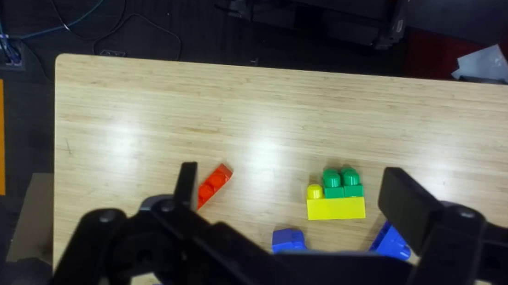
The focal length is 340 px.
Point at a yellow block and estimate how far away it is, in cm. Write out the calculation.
Location: (338, 208)
Edges: (307, 209), (364, 207)
Apparent size = √((364 − 307)² + (209 − 207)²) = 57 px
True size ≈ 9.4 cm
Distance from the camera = focal length × true size ÷ apparent size = 340 × 9.4 ÷ 57 = 56.1 cm
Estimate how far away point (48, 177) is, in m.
1.389
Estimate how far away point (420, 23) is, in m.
0.563
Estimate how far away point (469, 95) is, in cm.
57.9
